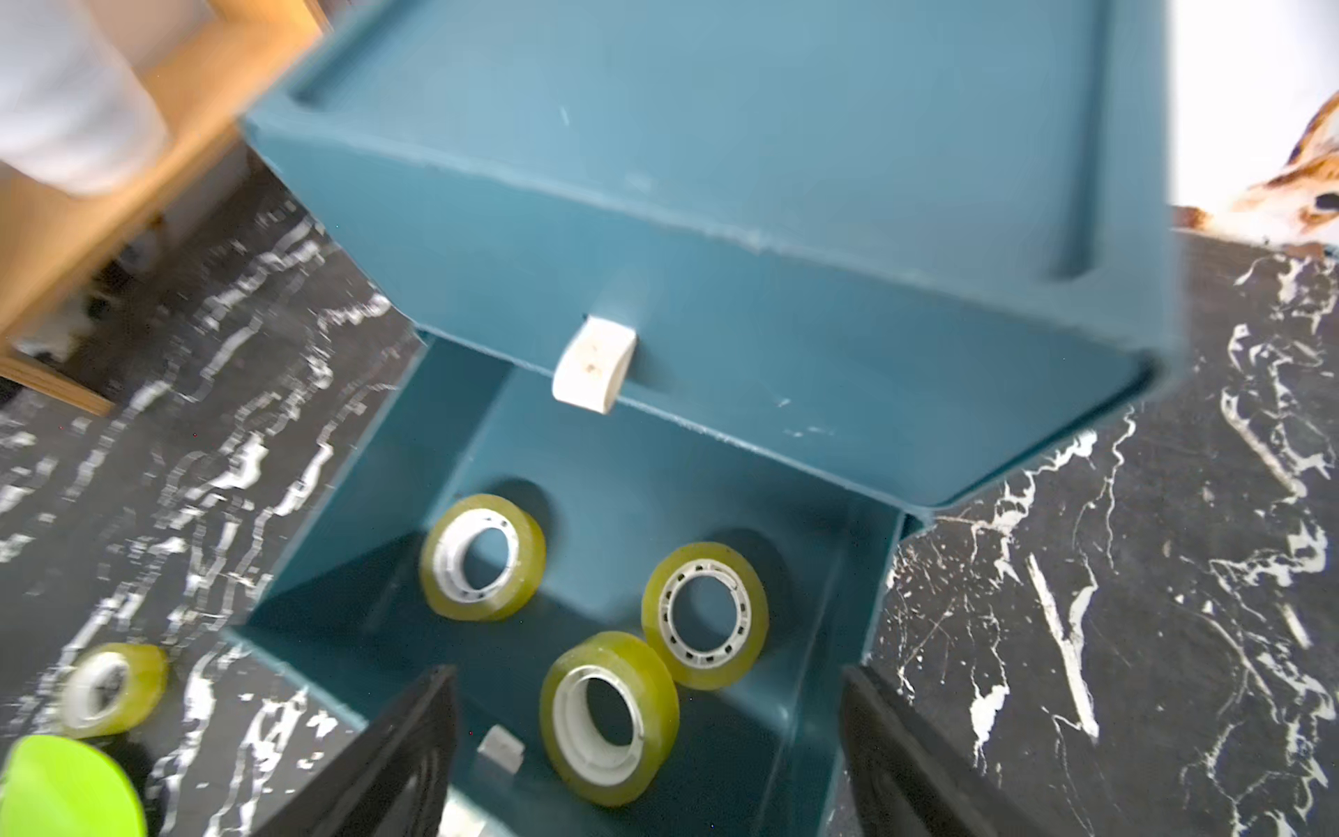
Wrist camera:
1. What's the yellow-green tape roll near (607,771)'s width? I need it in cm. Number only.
5.0
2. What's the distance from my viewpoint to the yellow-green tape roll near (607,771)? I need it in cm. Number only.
16.2
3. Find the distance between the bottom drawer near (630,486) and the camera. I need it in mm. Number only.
216
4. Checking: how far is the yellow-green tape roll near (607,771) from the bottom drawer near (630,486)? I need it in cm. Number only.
10.1
